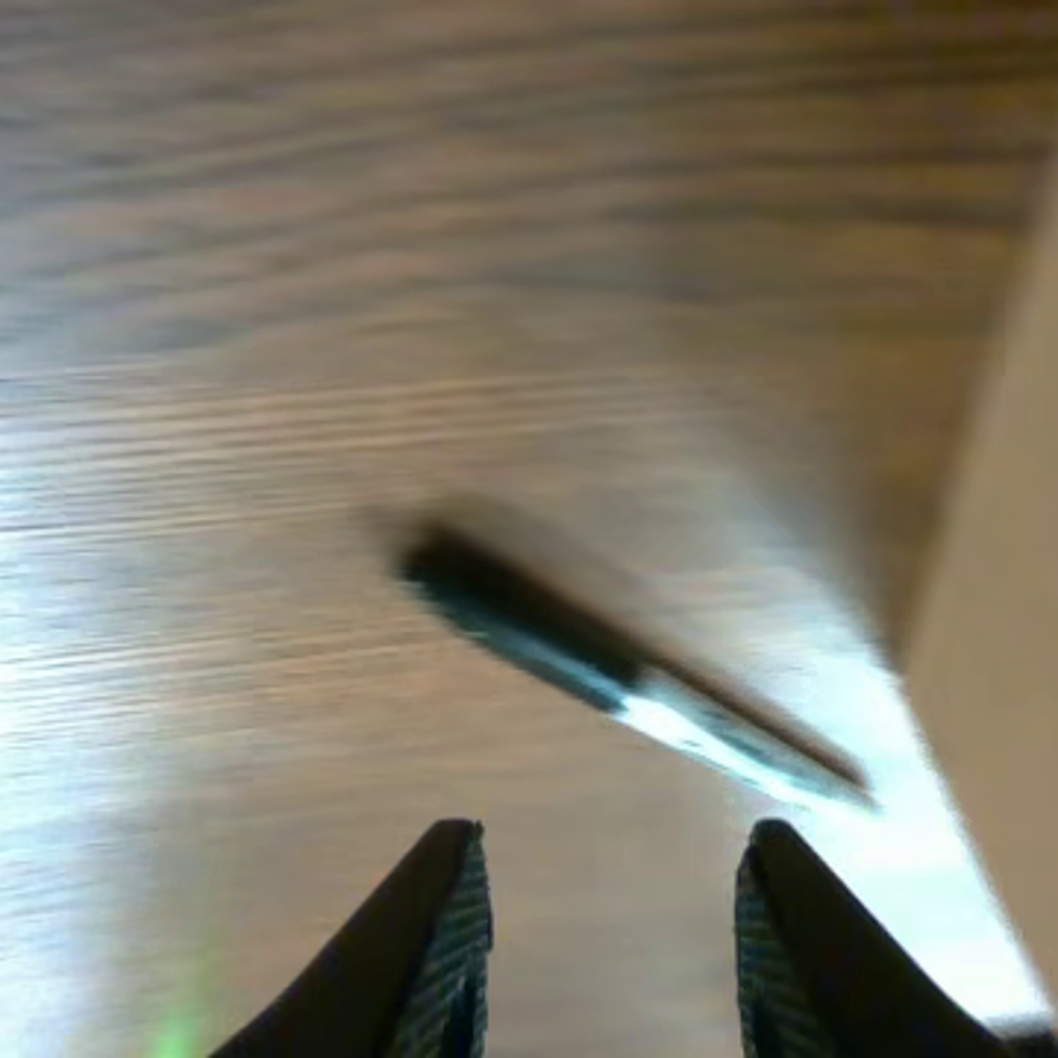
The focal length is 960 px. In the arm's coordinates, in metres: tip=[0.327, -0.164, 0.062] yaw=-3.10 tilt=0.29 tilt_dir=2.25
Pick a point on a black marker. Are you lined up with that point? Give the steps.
Black marker: at (489, 598)
Spot straight below the gripper: (547, 461)
Offset right in the picture ~ -0.011 m
Offset up in the picture ~ -0.026 m
Picture right, in the arm's axes = (cos(yaw), sin(yaw)) = (cos(-3.10), sin(-3.10)) = (-0.999, -0.042)
Picture up, in the arm's axes = (-sin(yaw), cos(yaw)) = (0.042, -0.999)
Move = offset right * picture right + offset up * picture up = -0.011 * (-0.999, -0.042) + (-0.026) * (0.042, -0.999) = (0.010, 0.026) m
New position = tip + move = (0.327, -0.164) + (0.010, 0.026) = (0.337, -0.138) m
Length of the move = sqrt(0.010**2 + 0.026**2) = 0.028 m
Lined up (within 0.02 m)? 0.028 >= 0.02, so no
